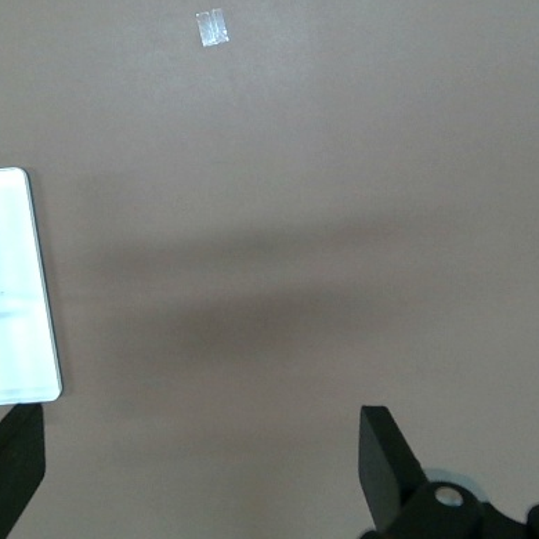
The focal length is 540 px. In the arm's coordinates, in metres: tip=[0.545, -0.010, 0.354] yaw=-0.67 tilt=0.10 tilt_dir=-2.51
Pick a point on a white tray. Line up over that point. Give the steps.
White tray: pixel (2, 292)
Spot straight below the gripper: (237, 207)
Offset right in the picture ≈ -0.236 m
Offset up in the picture ≈ -0.079 m
Picture right, in the arm's axes = (cos(yaw), sin(yaw)) = (cos(-0.67), sin(-0.67)) = (0.784, -0.621)
Picture up, in the arm's axes = (-sin(yaw), cos(yaw)) = (0.621, 0.784)
Move = offset right × picture right + offset up × picture up = -0.236 × (0.784, -0.621) + (-0.079) × (0.621, 0.784) = (-0.234, 0.085) m
Target = tip + move = (0.545, -0.010) + (-0.234, 0.085) = (0.311, 0.075) m
Length of the move = √((-0.234)² + 0.085²) = 0.249 m
Lined up to begin with (within 0.02 m)? 0.249 ≥ 0.02, so no
